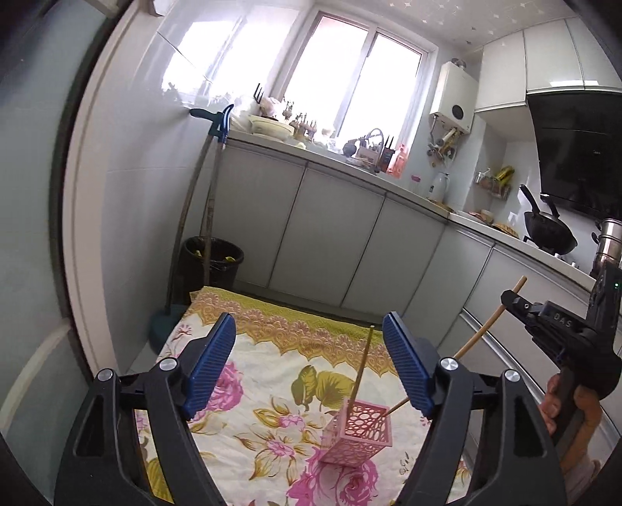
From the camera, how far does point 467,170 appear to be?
1379 mm

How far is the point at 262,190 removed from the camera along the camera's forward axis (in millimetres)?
1036

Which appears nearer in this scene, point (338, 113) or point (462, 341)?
point (462, 341)

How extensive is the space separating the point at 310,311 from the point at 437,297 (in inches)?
26.62

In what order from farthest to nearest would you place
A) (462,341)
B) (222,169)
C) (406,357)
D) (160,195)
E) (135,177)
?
(222,169) > (462,341) > (160,195) > (135,177) > (406,357)

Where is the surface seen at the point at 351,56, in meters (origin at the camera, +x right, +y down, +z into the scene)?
(0.321, -1.570, 1.397)

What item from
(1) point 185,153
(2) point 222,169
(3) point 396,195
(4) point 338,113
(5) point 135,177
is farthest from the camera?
(4) point 338,113

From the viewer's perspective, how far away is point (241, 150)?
96.7 centimetres

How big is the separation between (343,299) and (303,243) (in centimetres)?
38.5

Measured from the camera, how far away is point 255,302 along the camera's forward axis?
0.624 metres

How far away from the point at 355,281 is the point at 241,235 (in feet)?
2.053

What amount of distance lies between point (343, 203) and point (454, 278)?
2.121ft

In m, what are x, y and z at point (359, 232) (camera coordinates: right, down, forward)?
(0.235, -0.105, 1.143)

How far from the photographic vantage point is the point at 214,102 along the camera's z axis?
0.679m

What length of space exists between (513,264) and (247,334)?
0.942 metres

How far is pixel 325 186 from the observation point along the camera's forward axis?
105.6 centimetres

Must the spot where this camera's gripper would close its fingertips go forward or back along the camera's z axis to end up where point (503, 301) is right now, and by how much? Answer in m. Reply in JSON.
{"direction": "forward", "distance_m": 0.067}

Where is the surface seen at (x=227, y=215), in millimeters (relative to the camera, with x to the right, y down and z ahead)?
(-388, -182, 1060)

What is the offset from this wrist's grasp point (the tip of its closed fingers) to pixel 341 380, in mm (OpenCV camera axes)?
(66, 236, 333)

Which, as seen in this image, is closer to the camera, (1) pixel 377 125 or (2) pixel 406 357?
(2) pixel 406 357

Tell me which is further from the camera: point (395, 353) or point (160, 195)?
point (160, 195)

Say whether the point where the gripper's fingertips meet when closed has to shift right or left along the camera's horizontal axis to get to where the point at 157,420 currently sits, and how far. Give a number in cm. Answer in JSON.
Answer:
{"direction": "left", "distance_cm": 4.4}

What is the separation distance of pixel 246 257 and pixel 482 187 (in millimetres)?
1579

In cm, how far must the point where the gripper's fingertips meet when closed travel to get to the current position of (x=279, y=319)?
47.5

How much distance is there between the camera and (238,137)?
93.5 centimetres

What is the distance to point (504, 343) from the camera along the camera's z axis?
61.4 centimetres

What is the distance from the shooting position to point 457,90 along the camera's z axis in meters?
1.222
